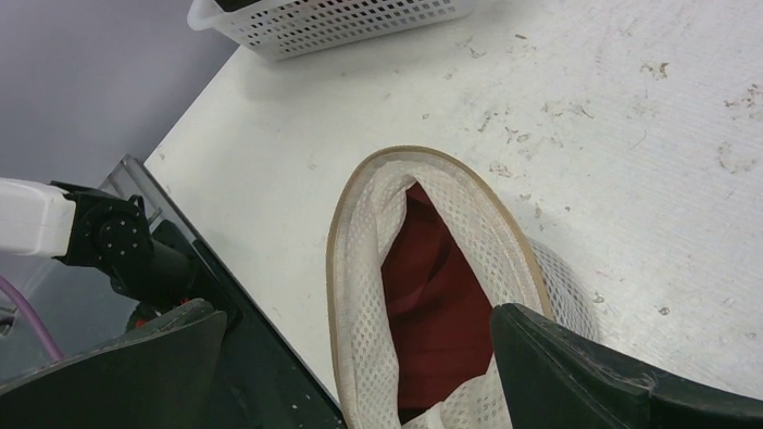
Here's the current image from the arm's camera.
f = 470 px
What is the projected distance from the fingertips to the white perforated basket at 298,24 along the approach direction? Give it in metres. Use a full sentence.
The fingertips would draw level with the white perforated basket at 298,24 after a forward move of 0.430 metres.
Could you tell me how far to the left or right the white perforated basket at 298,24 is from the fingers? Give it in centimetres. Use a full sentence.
To line the gripper up with the white perforated basket at 298,24, it needs to move 6.7 centimetres left.
